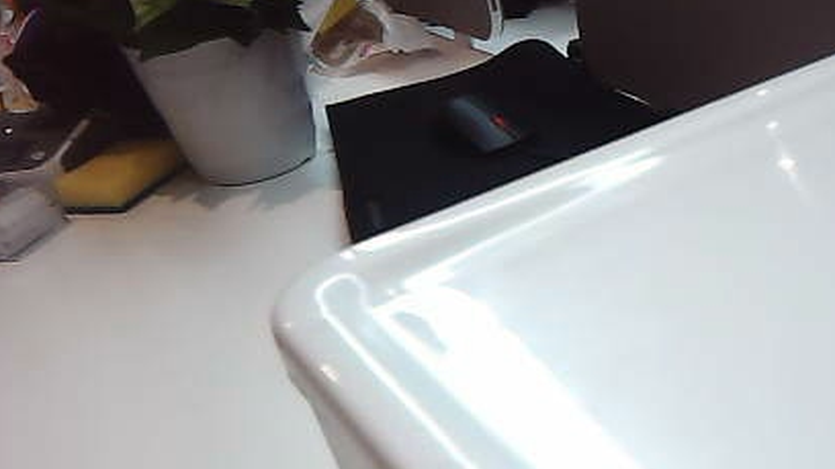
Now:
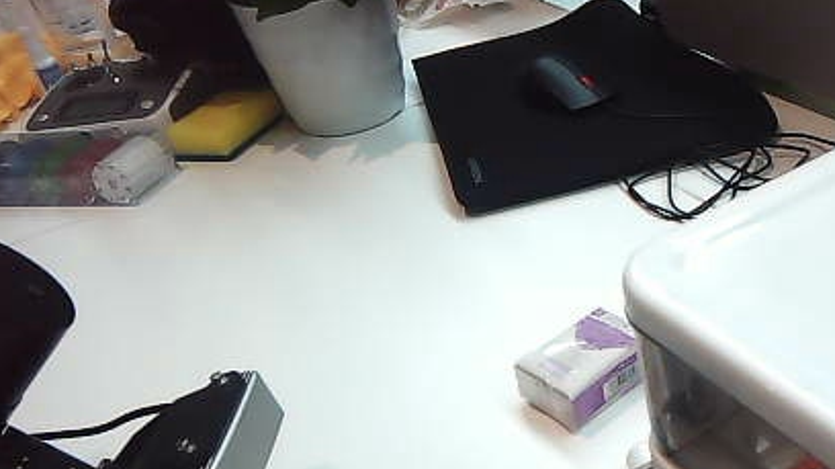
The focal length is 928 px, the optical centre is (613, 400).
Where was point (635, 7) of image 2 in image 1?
[562, 50]
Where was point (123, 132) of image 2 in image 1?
[7, 184]
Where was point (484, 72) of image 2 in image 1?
[397, 116]
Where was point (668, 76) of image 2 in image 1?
[587, 117]
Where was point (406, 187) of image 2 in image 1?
[307, 236]
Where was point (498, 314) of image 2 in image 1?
hidden
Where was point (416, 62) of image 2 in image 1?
[330, 108]
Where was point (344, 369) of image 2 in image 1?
[206, 435]
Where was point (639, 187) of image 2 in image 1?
hidden
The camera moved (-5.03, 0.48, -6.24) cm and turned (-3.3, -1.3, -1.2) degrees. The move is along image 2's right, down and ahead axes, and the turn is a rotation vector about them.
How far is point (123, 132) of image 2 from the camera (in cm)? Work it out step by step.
Match in image 1: (7, 184)
Lens distortion: small
Without the rotation = (7, 184) rotated by (3.3, 1.3, 1.2) degrees = (33, 118)
Shift in x = 33 - 123 = -90 px
Pixels from centre = 33 - 613 = -580 px
Depth = (focal length * move right - pixels from centre * move ahead) / shift = (928 * (-5.03) - (-580) * (-6.24)) / (-90) = (-4667.84 - 3619.2) / (-90) = -8287.04 / (-90) = 92.1 cm
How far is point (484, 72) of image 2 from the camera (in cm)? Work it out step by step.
Match in image 1: (397, 116)
Lens distortion: small
Without the rotation = (397, 116) rotated by (3.3, 1.3, 1.2) degrees = (422, 54)
Shift in x = 422 - 484 = -62 px
Pixels from centre = 422 - 613 = -191 px
Depth = (focal length * move right - pixels from centre * move ahead) / shift = (928 * (-5.03) - (-191) * (-6.24)) / (-62) = (-4667.84 - 1191.84) / (-62) = -5859.68 / (-62) = 94.5 cm
